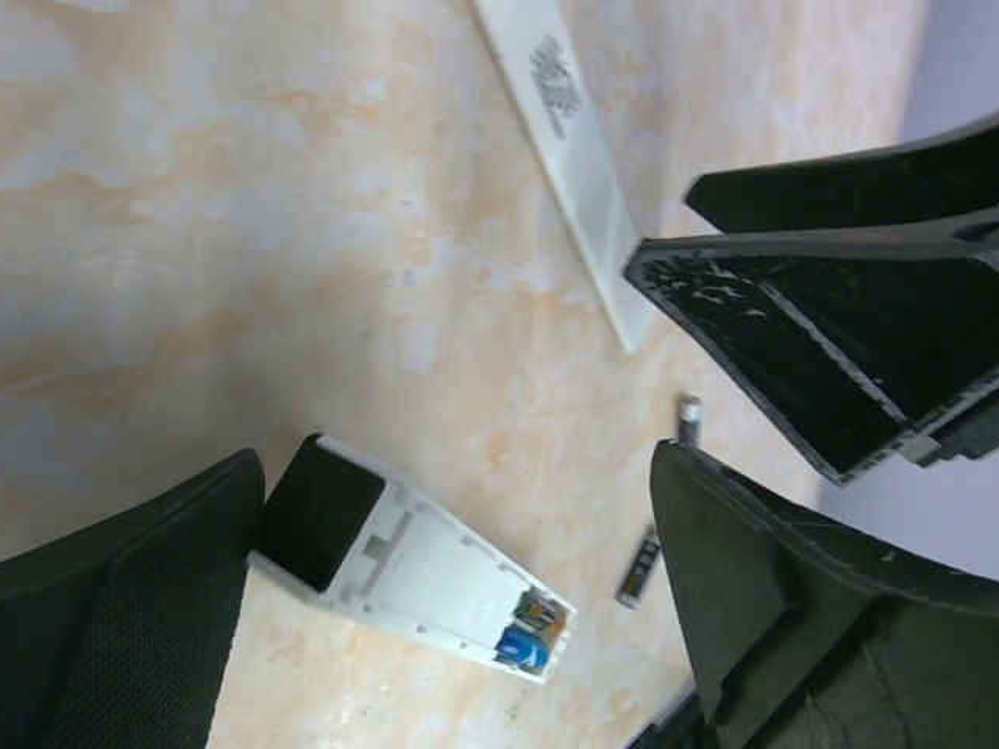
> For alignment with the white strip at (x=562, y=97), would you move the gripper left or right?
Going by the photo, right.
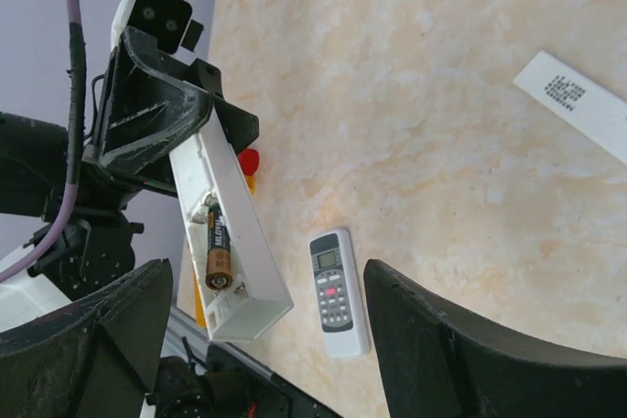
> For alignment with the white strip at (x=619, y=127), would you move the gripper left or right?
Going by the photo, right.
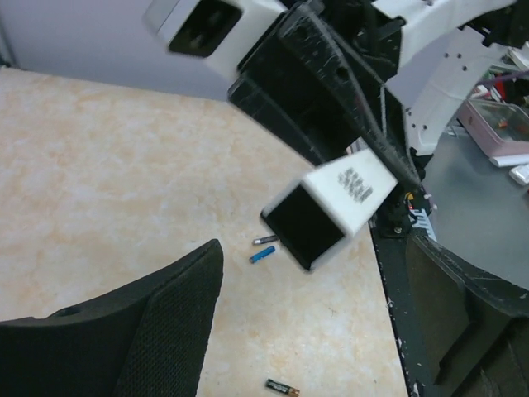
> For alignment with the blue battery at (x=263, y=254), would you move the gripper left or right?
Going by the photo, left.
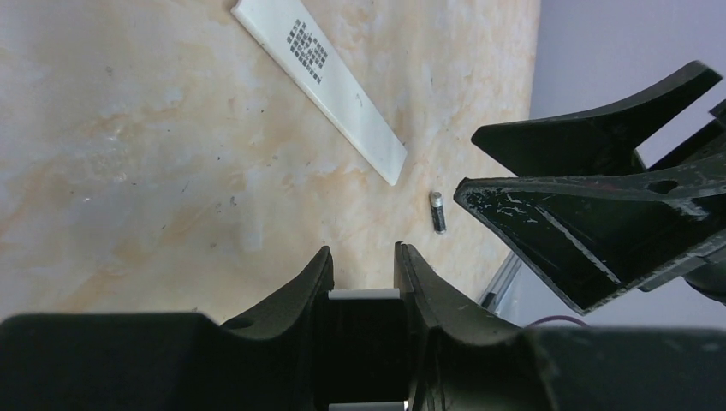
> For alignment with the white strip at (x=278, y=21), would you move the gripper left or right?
Going by the photo, left.
